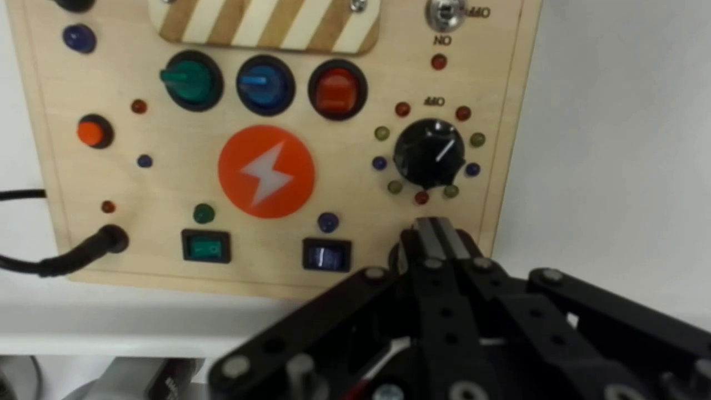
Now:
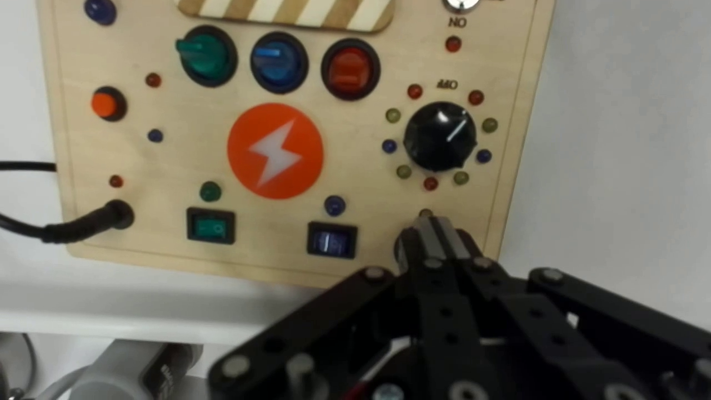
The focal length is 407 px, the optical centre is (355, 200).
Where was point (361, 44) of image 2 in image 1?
[347, 65]
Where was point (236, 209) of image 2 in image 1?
[230, 229]
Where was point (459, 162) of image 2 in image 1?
[448, 177]
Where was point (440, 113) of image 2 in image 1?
[428, 132]
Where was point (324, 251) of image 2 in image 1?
[320, 266]
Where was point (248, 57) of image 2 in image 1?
[234, 81]
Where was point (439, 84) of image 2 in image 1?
[426, 102]
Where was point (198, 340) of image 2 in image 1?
[199, 354]
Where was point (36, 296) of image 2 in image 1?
[36, 317]
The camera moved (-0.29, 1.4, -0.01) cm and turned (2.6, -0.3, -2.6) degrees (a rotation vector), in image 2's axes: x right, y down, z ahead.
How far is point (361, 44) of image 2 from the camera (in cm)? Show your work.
In image 1: (347, 65)
Lens distortion: small
Corrected for the turn = (347, 65) rotated by (-2.6, 0.3, 2.6) degrees = (355, 85)
Disparity in y = 85 - 44 = 41 px
Pixels from centre = 85 - 200 = -115 px
Depth = (focal length * move down - pixels from centre * move ahead) / disparity = (407 * 1.4 - (-115) * (-0.01)) / 41 = (569.8 - 1.15) / 41 = 568.65 / 41 = 13.9 cm
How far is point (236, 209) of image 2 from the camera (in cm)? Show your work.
In image 1: (230, 229)
Lens distortion: small
Corrected for the turn = (230, 229) rotated by (-2.6, 0.3, 2.6) degrees = (230, 242)
Disparity in y = 242 - 209 = 33 px
Pixels from centre = 242 - 200 = 42 px
Depth = (focal length * move down - pixels from centre * move ahead) / disparity = (407 * 1.4 - 42 * (-0.01)) / 33 = (569.8 - (-0.42)) / 33 = 570.22 / 33 = 17.3 cm
